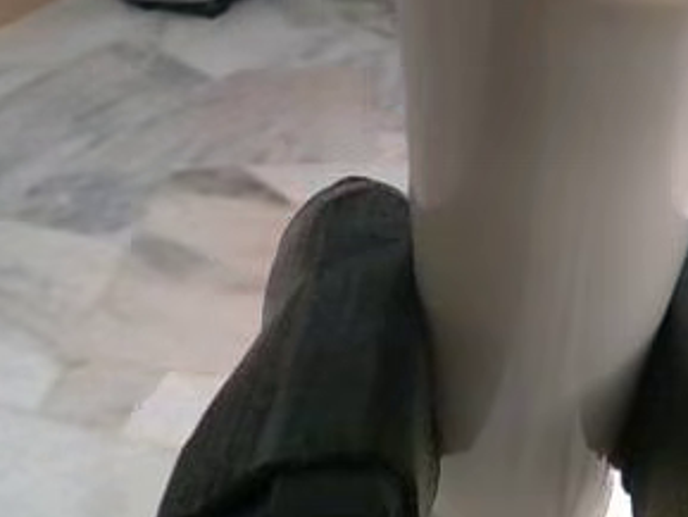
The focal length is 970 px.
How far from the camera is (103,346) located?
1.203m

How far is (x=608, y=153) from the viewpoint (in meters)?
0.059

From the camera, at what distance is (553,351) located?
0.241ft

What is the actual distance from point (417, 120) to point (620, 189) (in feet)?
0.049

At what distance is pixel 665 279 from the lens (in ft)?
0.233

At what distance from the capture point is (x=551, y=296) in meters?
0.069

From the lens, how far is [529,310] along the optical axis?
0.071 metres

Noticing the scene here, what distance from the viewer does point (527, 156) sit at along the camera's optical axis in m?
0.060

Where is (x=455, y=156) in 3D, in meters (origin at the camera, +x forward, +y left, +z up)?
(0.064, -0.008, 0.007)

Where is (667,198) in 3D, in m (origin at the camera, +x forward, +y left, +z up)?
(0.064, -0.022, 0.004)

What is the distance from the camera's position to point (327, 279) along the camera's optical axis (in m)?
0.084

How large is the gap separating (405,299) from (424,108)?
20mm

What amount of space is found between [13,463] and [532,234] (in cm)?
110.3

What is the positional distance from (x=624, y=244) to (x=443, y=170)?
0.014 m

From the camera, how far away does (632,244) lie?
6.6 cm

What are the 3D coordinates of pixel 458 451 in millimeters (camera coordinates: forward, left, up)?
(88, -10, -17)
